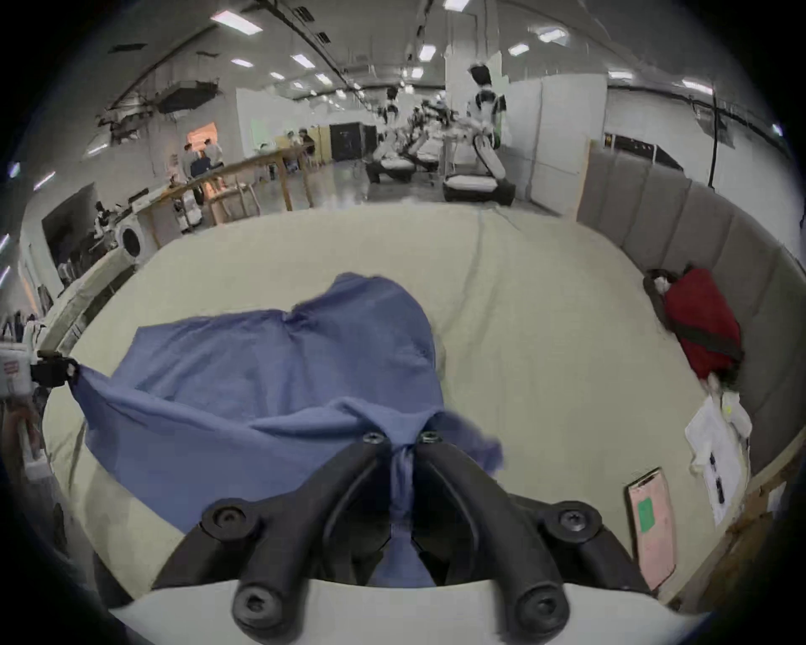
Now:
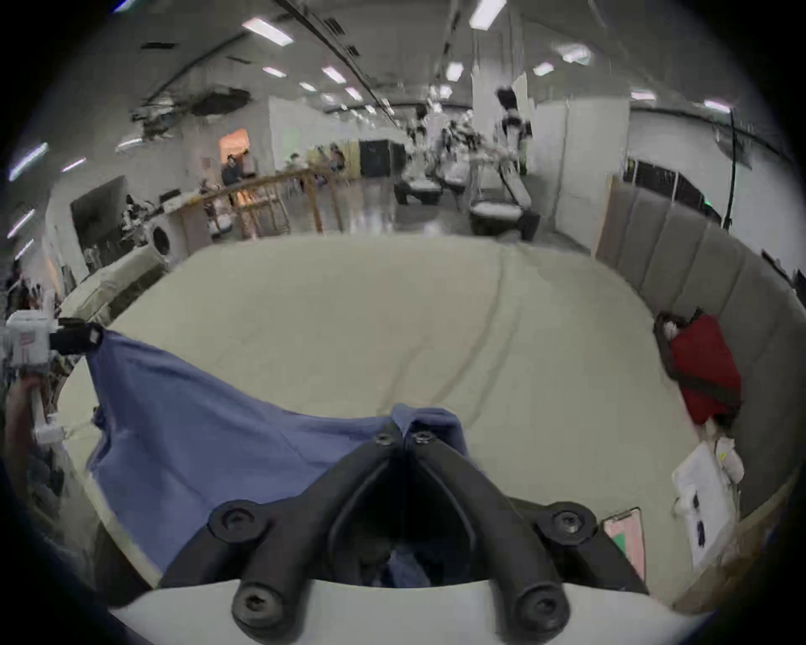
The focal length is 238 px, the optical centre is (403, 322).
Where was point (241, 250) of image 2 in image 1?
[211, 237]
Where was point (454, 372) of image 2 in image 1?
[439, 333]
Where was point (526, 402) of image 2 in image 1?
[521, 360]
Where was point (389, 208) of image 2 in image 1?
[361, 187]
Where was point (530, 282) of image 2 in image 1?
[512, 243]
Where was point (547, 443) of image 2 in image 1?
[549, 403]
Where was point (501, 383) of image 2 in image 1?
[491, 342]
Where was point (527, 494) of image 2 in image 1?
[535, 461]
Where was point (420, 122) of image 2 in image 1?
[391, 102]
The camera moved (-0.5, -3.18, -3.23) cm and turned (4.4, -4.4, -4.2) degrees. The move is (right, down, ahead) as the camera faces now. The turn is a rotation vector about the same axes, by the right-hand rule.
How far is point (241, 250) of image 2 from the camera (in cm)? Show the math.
Match in image 1: (211, 237)
Lens distortion: too large to triangulate
Depth: about 87.7 cm
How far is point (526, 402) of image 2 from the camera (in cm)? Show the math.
Match in image 1: (521, 360)
Lens distortion: too large to triangulate
Depth: about 30.9 cm
